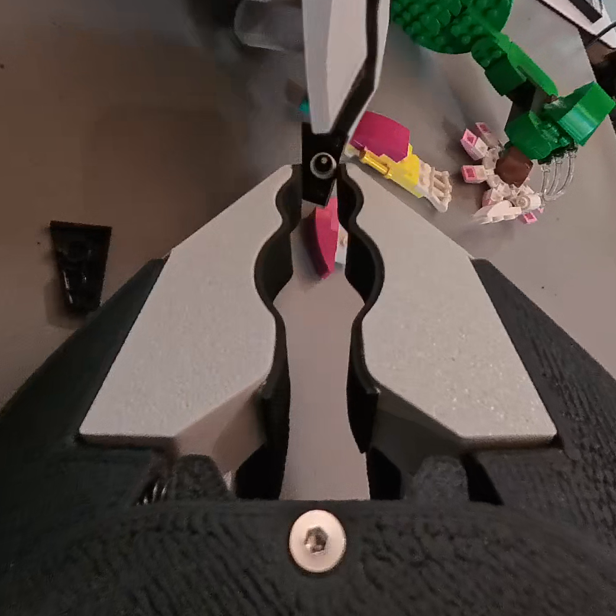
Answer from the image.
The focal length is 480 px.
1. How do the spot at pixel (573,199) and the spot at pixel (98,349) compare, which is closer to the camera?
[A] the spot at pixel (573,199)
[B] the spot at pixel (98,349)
B
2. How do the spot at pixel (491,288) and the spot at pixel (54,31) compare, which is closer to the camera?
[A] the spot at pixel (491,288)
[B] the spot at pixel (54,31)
A
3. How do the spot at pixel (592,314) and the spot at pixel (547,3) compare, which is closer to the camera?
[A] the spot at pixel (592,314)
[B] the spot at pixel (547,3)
A
